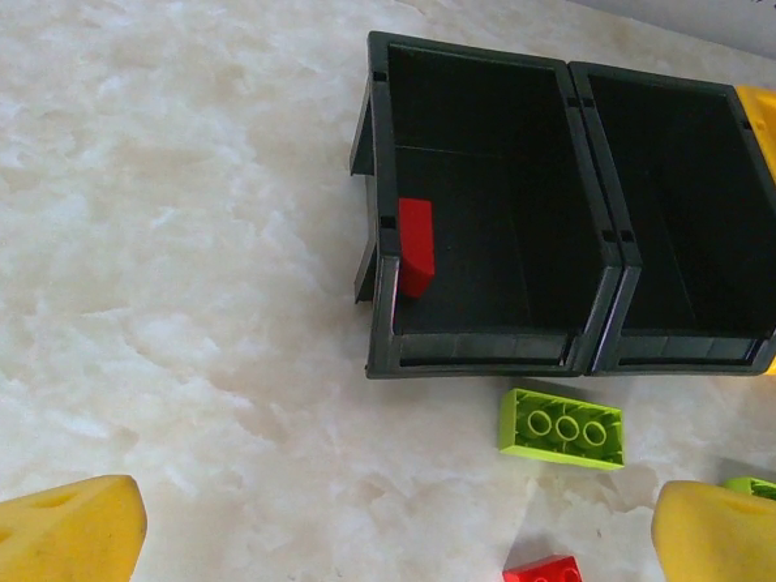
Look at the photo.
> Would the lime green lego located at (564, 427) have to move rightward in the picture to reach its centre?
no
> With col = 1 - int(2 * x / width), which index would the lime green lego located at (564, 427) get, column 0 or column 1?
column 0
